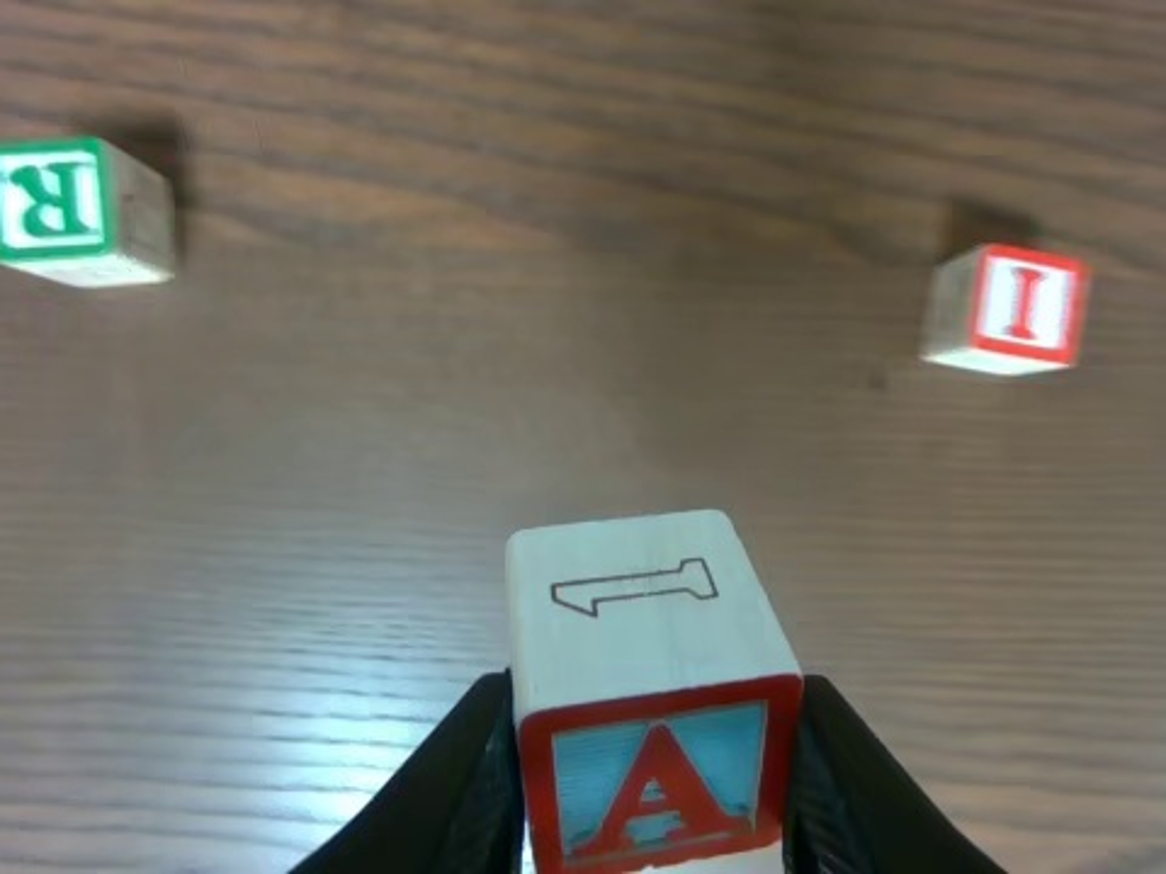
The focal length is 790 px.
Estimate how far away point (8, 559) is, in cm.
22.1
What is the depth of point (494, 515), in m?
0.232
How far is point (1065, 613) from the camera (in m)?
0.246
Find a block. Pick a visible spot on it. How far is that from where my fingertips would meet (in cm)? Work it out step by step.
Where the fingertips would meet: at (639, 716), depth ~ 9.5 cm
Block: at (654, 666), depth ~ 8.1 cm
Ahead = object depth - fingertip depth = 8.1 - 9.5 = -1.4 cm
Right of the fingertips ~ 0.2 cm
Down from the fingertips ~ -1.0 cm
Total distance = sqrt(ahead**2 + right**2 + down**2) = sqrt((-1.4)**2 + 0.2**2 + (-1.0)**2) = 1.7 cm
